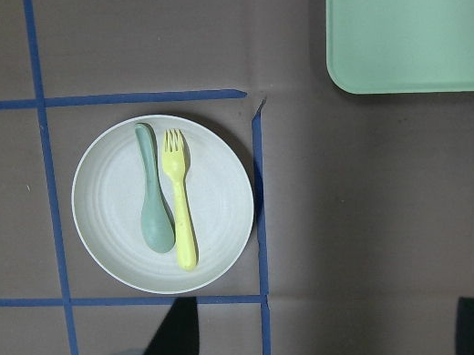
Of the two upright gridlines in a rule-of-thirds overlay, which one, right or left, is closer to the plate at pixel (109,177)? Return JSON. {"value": "left"}
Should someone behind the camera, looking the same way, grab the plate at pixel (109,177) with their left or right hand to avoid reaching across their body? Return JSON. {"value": "left"}
